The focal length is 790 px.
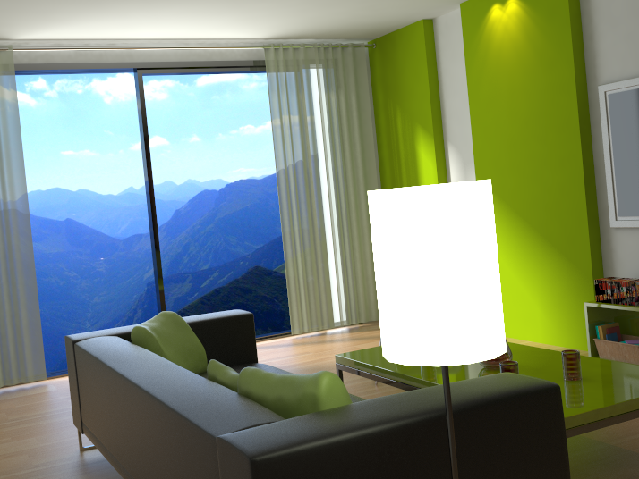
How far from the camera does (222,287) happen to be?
13004 mm

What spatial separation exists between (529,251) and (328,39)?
2.71 metres

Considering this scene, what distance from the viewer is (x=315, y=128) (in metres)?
7.11

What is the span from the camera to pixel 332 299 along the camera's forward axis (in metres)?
7.21

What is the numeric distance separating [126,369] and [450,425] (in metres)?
1.68

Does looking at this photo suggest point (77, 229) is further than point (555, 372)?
Yes

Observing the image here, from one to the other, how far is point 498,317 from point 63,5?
422cm

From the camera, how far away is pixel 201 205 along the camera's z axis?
508 inches

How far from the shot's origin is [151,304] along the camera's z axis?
1277 centimetres

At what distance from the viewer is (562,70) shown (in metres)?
5.44

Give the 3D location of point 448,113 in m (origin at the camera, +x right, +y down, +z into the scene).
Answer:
(1.09, -1.06, 6.73)

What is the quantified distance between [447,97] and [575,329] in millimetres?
2235

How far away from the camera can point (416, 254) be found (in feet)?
5.75

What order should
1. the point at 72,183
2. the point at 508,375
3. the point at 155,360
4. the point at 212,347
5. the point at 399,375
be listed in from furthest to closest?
the point at 72,183
the point at 212,347
the point at 399,375
the point at 155,360
the point at 508,375

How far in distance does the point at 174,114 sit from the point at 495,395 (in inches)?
438

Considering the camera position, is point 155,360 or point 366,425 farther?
point 155,360

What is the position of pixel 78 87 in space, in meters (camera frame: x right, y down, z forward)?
(-3.80, -2.41, 12.26)

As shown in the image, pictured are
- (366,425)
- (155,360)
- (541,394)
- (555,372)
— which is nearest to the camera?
(366,425)

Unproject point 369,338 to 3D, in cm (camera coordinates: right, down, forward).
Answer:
(41, 83, 671)

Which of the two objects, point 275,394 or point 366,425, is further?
point 275,394

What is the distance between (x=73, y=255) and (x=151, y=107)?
267 cm

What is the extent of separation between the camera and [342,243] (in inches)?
285

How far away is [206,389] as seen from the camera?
2.67 m
